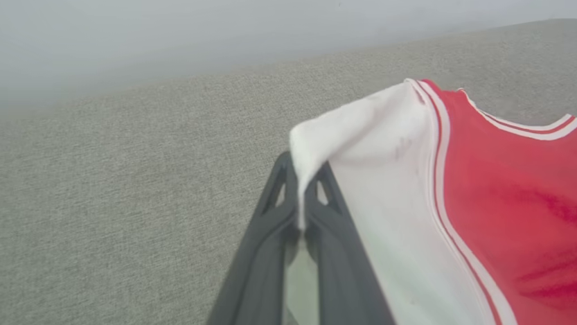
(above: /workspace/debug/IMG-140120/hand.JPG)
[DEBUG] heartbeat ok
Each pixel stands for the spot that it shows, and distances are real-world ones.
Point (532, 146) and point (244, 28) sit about 37 cm from each other.
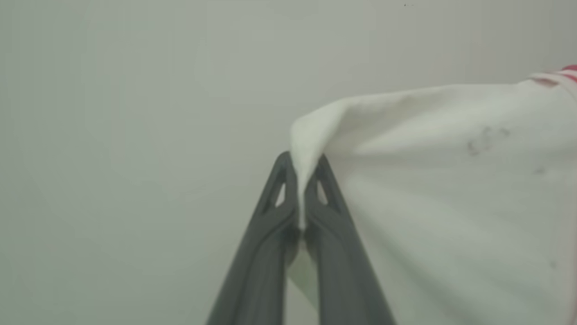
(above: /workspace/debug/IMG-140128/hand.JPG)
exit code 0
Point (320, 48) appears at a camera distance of 44 cm.
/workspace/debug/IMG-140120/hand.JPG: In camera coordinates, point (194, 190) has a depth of 24 cm.
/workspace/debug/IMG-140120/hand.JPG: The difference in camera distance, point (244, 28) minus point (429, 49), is 9 cm.
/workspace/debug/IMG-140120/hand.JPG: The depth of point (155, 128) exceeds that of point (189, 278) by 8 cm.
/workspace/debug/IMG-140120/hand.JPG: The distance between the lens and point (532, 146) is 27 cm.
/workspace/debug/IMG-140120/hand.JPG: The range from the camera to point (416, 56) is 36 cm.
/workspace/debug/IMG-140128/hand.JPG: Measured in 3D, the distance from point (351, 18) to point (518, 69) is 22 cm.
